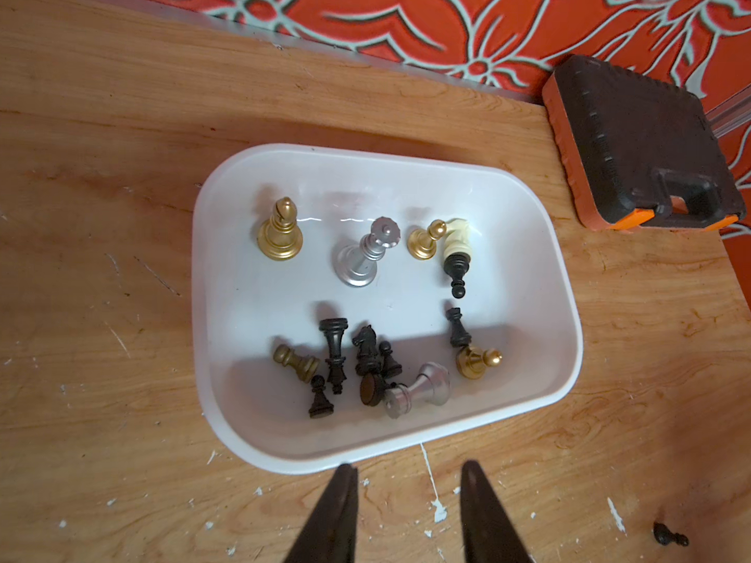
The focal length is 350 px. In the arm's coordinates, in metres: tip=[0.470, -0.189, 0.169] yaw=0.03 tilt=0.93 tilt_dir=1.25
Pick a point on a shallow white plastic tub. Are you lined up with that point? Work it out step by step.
Shallow white plastic tub: at (261, 300)
Where the gripper would land, going straight down: (328, 457)
Gap right in the image ≈ -0.040 m
Gap up in the image ≈ 0.085 m
Image right, in the arm's axes = (cos(yaw), sin(yaw)) = (cos(0.03), sin(0.03)) = (1.000, 0.030)
Image up, in the arm's axes = (-sin(yaw), cos(yaw)) = (-0.030, 1.000)
Move = gap right * image right + gap up * image up = -0.040 * (1.000, 0.030) + 0.085 * (-0.030, 1.000) = (-0.043, 0.084) m
Goal = tip + move = (0.470, -0.189) + (-0.043, 0.084) = (0.427, -0.105) m
Distance to move = sqrt((-0.043)^2 + 0.084^2) = 0.094 m
Lined up (within 0.02 m)? 0.094 >= 0.02, so no
